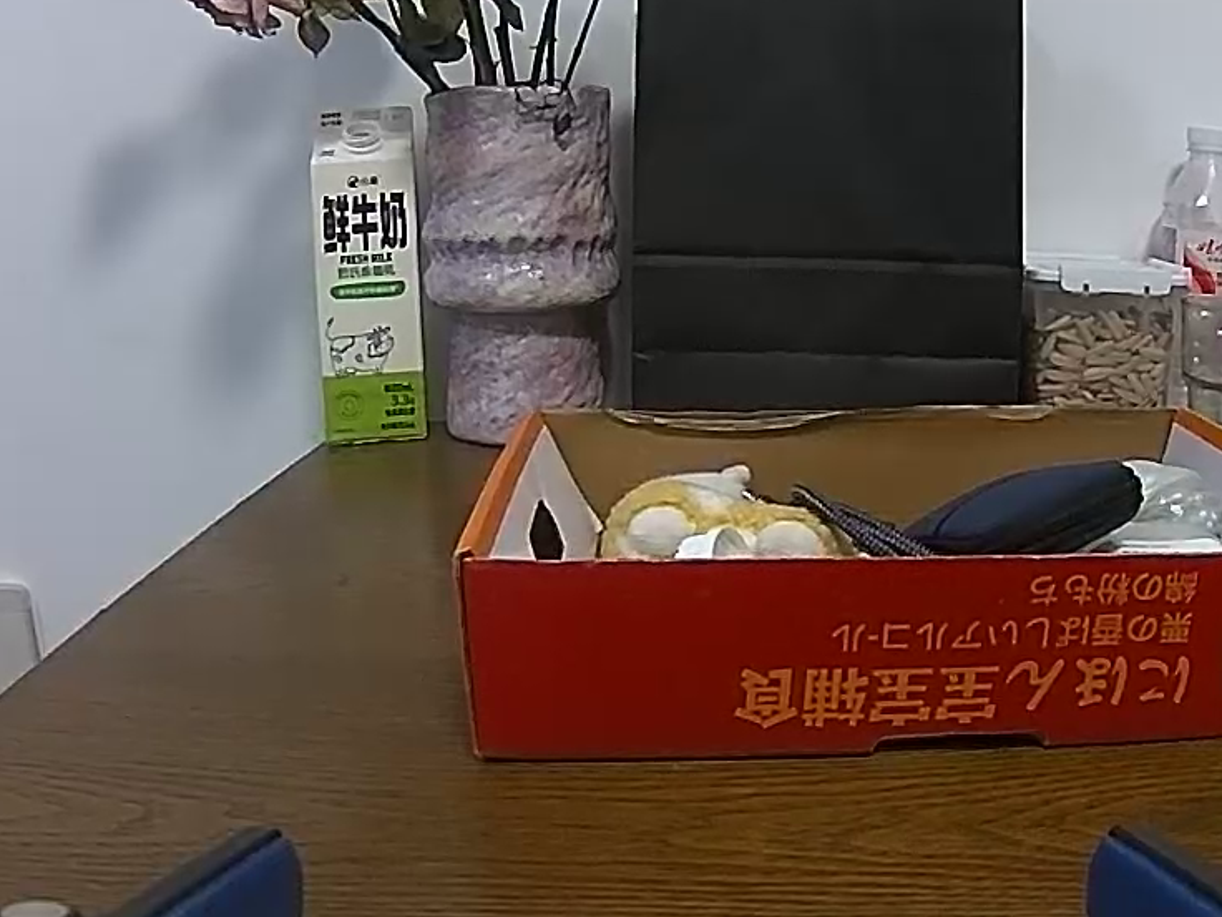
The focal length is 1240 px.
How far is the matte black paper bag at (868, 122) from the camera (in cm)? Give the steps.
True size ≈ 25.0 cm
Edge pixels: (635, 122), (1021, 122)
Size in pixels = 1021 - 635 = 386 px
Distance = focal length · true size / size in pixels = 1240 · 25.0 / 386 = 80.3 cm
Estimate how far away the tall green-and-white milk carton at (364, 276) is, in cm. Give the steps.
True size ≈ 7.5 cm
Edge pixels: (313, 279), (420, 274)
Size in pixels = √((420 - 313)² + (279 - 274)²) = 107 px
Distance = focal length · true size / size in pixels = 1240 · 7.5 / 107 = 86.9 cm
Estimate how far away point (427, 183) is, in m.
0.84
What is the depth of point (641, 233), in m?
0.79
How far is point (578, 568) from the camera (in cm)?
38.2
